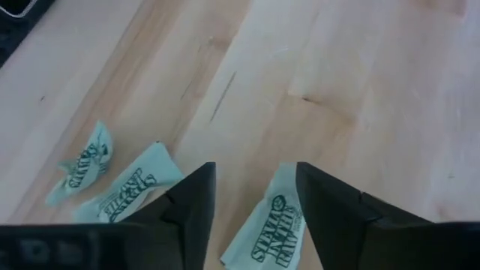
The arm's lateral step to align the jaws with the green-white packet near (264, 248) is 0.2 centimeters right.
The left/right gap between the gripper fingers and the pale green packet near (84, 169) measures 9.2 centimeters left.
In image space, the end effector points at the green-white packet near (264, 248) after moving down.
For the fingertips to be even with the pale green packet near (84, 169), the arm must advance 1.8 centimeters.
